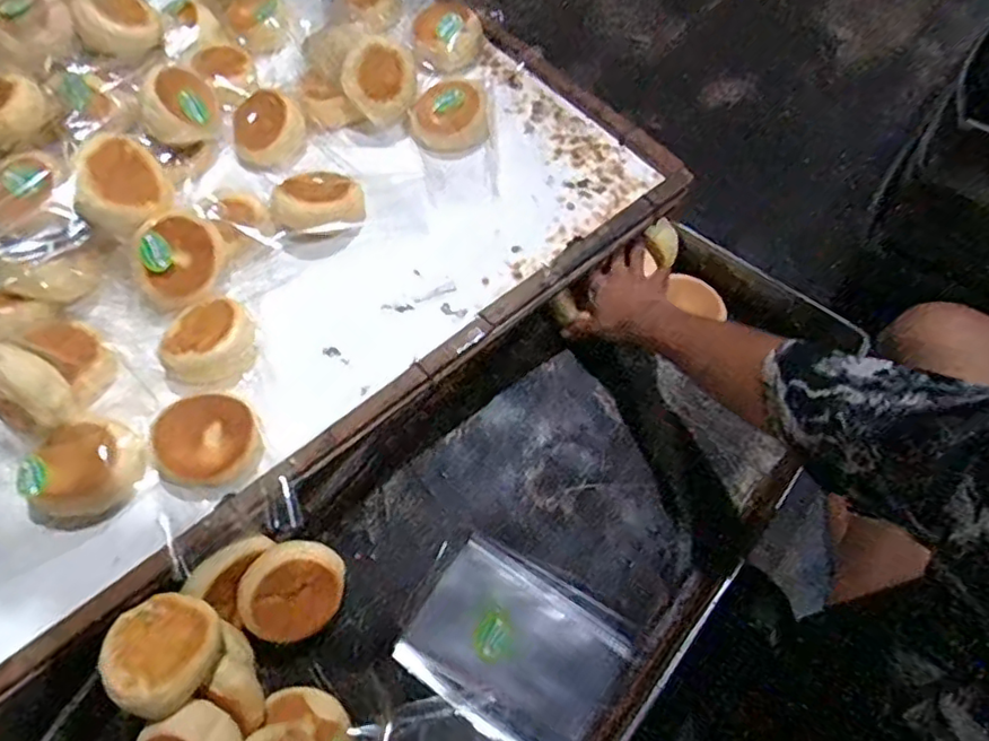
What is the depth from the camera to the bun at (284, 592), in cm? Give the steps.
Edge pixels: (236, 592), (344, 592)
Actual size parallel to the image plane ≈ 10.1 cm
Size in the image = 344 − 236 = 108 px
Focal length ≈ 660 px
Distance = focal length × actual size ÷ size in the image = 660 × 10.1 ÷ 108 = 61.7 cm
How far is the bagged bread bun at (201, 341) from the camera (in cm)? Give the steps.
Edge pixels: (158, 347), (256, 347)
Actual size parallel to the image plane ≈ 9.8 cm
Size in the image = 256 − 158 = 98 px
Distance = focal length × actual size ÷ size in the image = 660 × 9.8 ÷ 98 = 66.0 cm
